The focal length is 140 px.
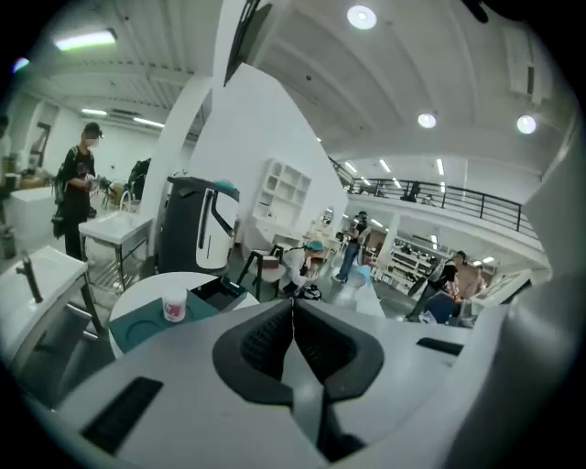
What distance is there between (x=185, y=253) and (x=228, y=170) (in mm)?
1945

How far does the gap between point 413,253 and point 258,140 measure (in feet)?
20.262

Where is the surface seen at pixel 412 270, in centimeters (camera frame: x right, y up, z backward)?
(437.9, -143.1, -415.2)

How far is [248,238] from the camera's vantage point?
145.2cm

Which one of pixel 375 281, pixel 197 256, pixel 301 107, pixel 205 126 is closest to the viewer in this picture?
pixel 197 256

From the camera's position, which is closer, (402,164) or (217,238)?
(217,238)

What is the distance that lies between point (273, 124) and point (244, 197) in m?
1.817

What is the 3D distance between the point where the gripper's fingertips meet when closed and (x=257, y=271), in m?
1.241

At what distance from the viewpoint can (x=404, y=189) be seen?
16.304 feet

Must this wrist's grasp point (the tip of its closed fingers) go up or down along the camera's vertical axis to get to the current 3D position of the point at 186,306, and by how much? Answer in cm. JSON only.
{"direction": "down", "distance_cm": 16.1}

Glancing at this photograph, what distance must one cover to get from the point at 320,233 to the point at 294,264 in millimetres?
2357

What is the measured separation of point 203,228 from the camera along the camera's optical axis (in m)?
1.226

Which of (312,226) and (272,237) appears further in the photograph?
(312,226)

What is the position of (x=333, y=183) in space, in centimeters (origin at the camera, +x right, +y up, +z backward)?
(116.8, 148.9, -398.5)

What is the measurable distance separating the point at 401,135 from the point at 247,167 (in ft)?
21.161

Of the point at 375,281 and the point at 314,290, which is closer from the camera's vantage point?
the point at 314,290

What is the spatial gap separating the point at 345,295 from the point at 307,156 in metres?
3.447

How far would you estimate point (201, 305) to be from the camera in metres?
0.345

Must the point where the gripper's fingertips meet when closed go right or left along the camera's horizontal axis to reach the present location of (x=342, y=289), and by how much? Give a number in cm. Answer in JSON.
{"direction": "right", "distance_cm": 110.3}

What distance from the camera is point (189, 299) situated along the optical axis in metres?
0.340

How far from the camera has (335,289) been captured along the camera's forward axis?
9.497 feet

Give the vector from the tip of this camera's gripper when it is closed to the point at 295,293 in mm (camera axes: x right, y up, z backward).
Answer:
(-8, -842, -1809)

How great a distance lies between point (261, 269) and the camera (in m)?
1.254

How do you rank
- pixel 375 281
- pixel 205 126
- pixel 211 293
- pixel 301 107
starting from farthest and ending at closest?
pixel 301 107
pixel 375 281
pixel 205 126
pixel 211 293

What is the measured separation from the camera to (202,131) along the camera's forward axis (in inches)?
78.77

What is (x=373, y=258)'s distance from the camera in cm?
488.3

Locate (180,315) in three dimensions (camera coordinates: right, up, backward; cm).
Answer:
(-27.9, -20.3, -24.9)
